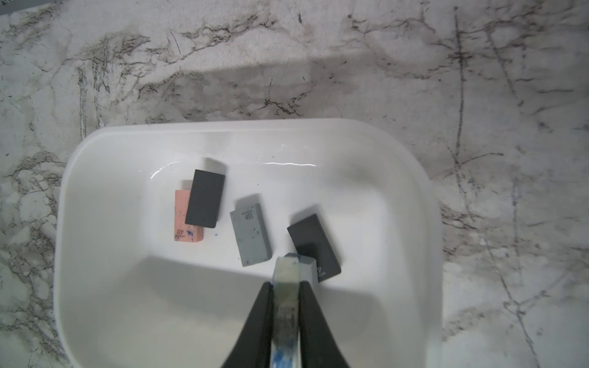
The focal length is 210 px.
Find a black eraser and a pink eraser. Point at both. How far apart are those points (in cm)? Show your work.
Black eraser: at (207, 182), depth ~ 17.6 cm
Pink eraser: at (187, 233), depth ~ 18.8 cm
Offset across the image ~ 4.9 cm
Depth offset = 18.8 - 17.6 = 1.2 cm
Straight-line distance = sqrt(offset across the image**2 + depth offset**2) = sqrt(4.9**2 + 1.2**2) = 5.0 cm
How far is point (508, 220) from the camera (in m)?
0.14
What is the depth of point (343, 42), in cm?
17.0
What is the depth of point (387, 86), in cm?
16.0
